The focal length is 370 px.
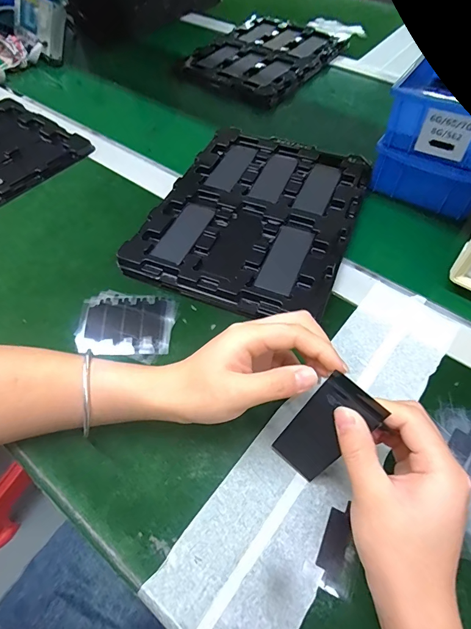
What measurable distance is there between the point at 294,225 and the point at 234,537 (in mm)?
306

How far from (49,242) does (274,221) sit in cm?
26.6

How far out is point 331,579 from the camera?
0.246 metres

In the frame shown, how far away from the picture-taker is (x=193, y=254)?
38.8 cm

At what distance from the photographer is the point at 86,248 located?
0.427 metres

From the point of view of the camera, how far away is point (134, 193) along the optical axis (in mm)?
475

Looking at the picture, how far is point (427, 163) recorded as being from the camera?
40.9cm

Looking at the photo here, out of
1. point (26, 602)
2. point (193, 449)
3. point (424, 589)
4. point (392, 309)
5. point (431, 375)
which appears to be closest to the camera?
point (424, 589)

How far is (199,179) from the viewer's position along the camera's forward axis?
461mm

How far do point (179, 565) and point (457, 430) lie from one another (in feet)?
0.778

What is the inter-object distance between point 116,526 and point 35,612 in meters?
0.243

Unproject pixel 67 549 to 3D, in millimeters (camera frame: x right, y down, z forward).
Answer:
(-205, 286, 447)

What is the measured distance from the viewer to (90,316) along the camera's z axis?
0.370 meters

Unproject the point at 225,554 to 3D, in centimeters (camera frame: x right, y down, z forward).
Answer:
(-0.7, 16.6, 25.5)

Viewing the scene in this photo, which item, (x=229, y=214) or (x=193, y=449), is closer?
(x=193, y=449)

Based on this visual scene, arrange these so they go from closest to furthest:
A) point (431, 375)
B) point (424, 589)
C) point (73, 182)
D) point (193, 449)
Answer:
1. point (424, 589)
2. point (193, 449)
3. point (431, 375)
4. point (73, 182)

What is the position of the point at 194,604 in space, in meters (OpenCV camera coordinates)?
(-0.026, 0.189, 0.239)

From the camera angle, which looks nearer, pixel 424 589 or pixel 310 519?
pixel 424 589

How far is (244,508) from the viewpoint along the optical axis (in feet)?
0.889

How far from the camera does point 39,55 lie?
2.251 feet

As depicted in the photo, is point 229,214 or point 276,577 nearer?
point 276,577

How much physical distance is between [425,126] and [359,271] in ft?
0.534

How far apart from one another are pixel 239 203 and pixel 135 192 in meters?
0.145
